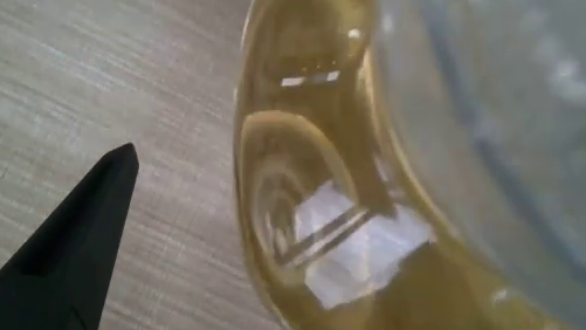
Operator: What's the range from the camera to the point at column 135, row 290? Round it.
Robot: 0.16 metres
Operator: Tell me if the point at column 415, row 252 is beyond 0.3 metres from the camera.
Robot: no
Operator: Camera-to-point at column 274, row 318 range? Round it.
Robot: 0.17 metres
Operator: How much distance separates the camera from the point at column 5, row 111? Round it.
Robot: 0.16 metres
